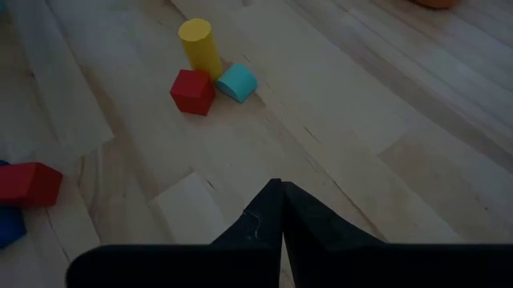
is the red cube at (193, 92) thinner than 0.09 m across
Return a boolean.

true

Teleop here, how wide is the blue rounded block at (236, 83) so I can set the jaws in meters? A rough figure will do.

0.03 m

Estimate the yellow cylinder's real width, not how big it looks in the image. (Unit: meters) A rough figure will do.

0.03 m

